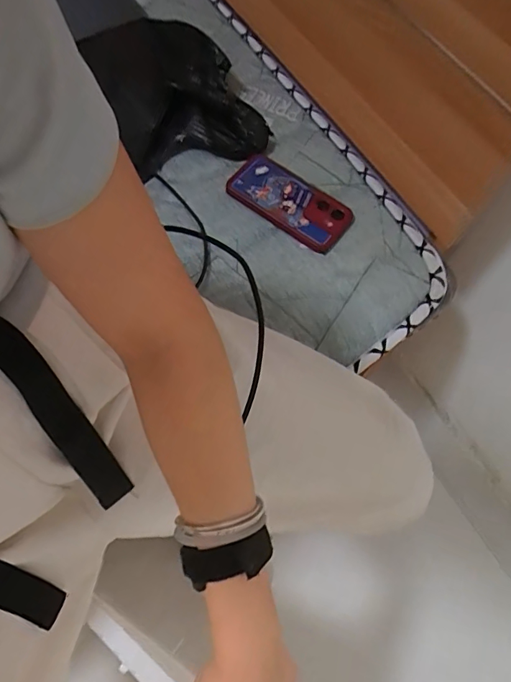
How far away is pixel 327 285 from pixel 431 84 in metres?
0.258

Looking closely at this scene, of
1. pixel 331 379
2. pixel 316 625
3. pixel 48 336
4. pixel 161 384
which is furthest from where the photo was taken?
pixel 316 625

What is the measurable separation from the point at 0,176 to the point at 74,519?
1.088 feet

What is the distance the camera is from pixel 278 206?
0.609 metres

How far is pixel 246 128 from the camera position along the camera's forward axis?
0.634 meters

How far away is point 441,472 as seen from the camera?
97.5 centimetres

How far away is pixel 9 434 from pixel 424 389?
0.807 meters

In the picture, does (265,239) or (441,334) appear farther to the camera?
(441,334)

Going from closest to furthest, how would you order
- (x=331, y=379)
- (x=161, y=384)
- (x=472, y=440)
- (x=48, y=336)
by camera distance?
(x=161, y=384), (x=48, y=336), (x=331, y=379), (x=472, y=440)

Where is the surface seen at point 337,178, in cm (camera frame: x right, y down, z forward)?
(11.4, -22.6, 64.1)

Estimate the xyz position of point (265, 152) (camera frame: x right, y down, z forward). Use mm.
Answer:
(14, -267, 653)

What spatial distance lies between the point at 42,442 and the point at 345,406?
0.939ft

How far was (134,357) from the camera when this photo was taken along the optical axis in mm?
278

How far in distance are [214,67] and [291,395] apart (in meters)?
0.467

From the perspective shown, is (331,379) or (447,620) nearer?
(331,379)

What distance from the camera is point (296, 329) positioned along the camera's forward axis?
0.566 metres

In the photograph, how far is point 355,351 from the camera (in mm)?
560

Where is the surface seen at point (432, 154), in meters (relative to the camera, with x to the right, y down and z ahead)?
(0.260, -0.272, 0.674)

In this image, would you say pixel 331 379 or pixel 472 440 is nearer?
pixel 331 379

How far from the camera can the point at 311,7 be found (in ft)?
1.981

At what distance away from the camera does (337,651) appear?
760mm

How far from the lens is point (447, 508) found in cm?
85.4

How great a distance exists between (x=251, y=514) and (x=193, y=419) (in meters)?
0.073
